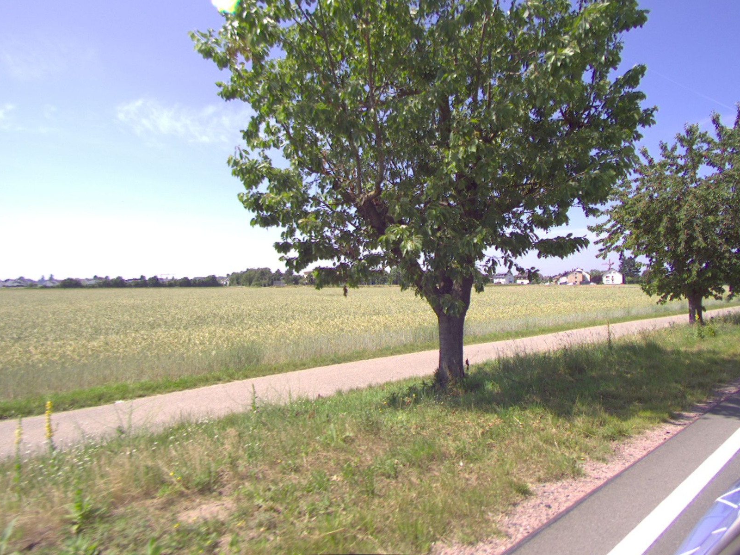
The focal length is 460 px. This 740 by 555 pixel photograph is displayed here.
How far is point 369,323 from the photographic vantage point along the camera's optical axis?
55.1ft

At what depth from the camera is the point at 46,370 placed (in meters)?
10.1

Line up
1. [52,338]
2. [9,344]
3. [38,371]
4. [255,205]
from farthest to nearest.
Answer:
[52,338] → [9,344] → [38,371] → [255,205]

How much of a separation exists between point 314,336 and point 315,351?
27.7 inches

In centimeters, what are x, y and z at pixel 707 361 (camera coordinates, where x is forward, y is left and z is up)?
(824, -596, -144)

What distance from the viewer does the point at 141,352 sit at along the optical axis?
11.7 m

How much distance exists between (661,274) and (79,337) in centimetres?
1976

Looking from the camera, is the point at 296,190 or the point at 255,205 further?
the point at 255,205

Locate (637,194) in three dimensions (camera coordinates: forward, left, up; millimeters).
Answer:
(17120, -9855, 2936)

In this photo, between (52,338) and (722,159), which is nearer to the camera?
(52,338)

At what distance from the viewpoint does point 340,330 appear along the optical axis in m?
15.5

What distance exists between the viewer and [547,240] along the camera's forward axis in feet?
20.1

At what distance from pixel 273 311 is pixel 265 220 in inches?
571

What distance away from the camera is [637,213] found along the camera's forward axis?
17442 mm

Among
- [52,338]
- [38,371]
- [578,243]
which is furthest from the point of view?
[52,338]

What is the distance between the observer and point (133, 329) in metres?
14.3

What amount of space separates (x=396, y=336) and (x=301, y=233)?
1071 centimetres

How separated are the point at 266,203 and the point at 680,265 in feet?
56.4

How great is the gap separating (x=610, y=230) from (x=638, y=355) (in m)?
11.5

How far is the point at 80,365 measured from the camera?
399 inches

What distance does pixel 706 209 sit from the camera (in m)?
16.1

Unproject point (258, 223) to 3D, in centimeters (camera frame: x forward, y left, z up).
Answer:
(733, 180, 84)

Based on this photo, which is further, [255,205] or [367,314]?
[367,314]
